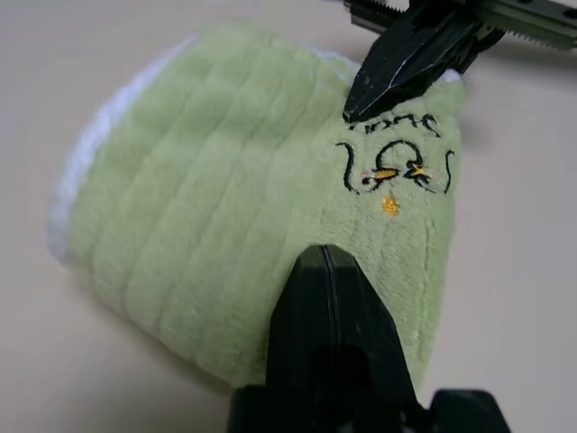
From the camera, how far is the surface at column 46, row 210?
Answer: The surface at column 46, row 210 sits about 17.7 centimeters away.
How much distance lies between the surface at column 428, row 184 and the surface at column 46, row 210, point to point?
Answer: Around 19.5 centimeters.
Please verify whether the lens is less than 40 centimeters from the surface at column 535, row 207. (yes/no)
Answer: Yes
In this picture, how far from the camera is the surface at column 58, row 253?
Answer: I'd say 15.5 centimeters.
